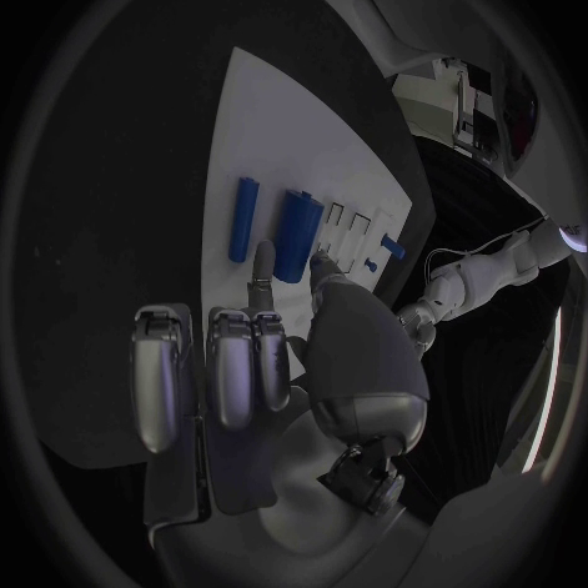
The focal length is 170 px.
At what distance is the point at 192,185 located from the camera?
8.9cm

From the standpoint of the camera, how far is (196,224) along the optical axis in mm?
103

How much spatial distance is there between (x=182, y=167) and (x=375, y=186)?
22.1cm

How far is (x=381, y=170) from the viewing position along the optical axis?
189 mm

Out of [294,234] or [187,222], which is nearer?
[187,222]

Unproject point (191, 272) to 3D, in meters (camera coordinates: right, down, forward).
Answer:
(-0.081, -0.013, 0.119)

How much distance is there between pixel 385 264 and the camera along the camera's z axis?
344 mm

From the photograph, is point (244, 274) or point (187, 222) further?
point (244, 274)

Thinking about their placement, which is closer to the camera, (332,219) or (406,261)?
(332,219)

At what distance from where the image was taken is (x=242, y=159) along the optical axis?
9.8 cm

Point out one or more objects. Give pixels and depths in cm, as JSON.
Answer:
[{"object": "board", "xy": [280, 130], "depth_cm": 10.1}, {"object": "cylinder", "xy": [297, 234], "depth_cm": 12.6}, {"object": "slim blue bar", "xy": [242, 219], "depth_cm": 10.6}]

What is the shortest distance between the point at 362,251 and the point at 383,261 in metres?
0.117

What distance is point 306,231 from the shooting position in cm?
12.7

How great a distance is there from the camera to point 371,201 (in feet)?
0.680

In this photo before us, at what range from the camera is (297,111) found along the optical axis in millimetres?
100

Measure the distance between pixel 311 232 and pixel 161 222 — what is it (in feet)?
0.362

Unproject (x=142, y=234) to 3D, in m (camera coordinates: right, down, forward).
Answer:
(-0.100, -0.032, 0.082)

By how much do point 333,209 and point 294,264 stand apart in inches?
2.68
